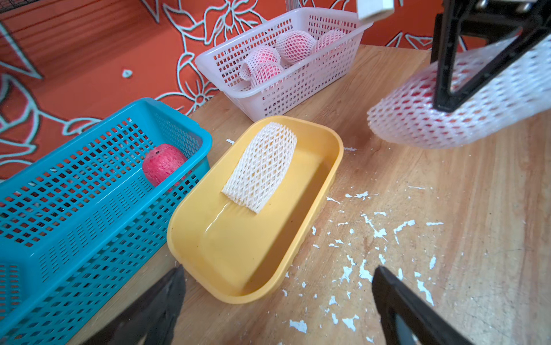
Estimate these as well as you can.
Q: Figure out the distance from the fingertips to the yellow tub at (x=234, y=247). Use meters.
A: 0.196
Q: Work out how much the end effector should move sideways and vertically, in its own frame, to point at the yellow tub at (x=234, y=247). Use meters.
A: left by 0.063; down by 0.130
